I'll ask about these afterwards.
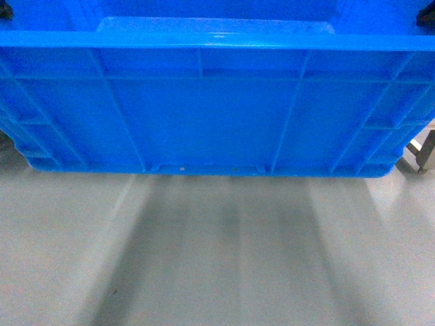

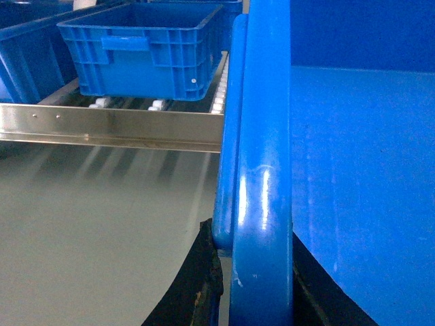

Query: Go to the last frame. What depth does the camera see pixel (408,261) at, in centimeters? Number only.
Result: 21.2
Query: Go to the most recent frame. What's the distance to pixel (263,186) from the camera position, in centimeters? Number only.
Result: 7.5
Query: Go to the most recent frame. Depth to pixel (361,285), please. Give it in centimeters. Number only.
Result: 20.4
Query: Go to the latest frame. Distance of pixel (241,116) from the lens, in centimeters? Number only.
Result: 8.4
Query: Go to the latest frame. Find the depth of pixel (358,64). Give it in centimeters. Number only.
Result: 28.2
